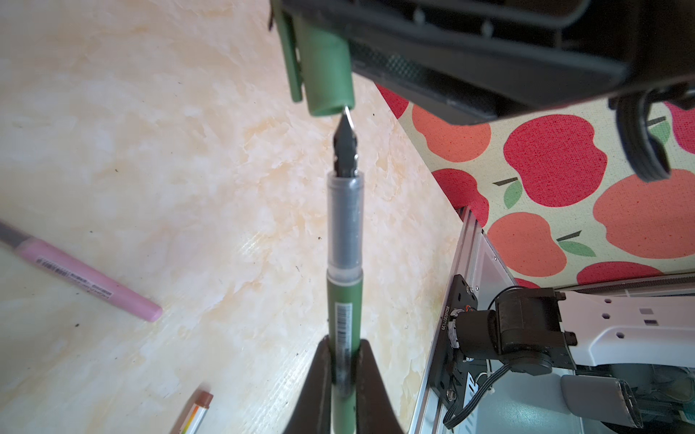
Give me the depth of the dark green pen at (344, 300). In inches, please. No need to be exact.
=> 3 in
Give me the depth of the point at (196, 244). In inches, please. No need to be exact.
=> 8 in
Give me the depth of the point at (432, 301). In inches, please. No need to be exact.
=> 15 in
Give me the depth of the point at (106, 353). In inches, please. No need to be exact.
=> 6 in
Give me the depth of the point at (334, 258). In inches, please. No need to be exact.
=> 3 in
Give me the depth of the point at (189, 276). In inches, please. No need to be exact.
=> 8 in
Depth of the point at (487, 312) from the viewer? In inches, please. No need to be exact.
=> 14 in
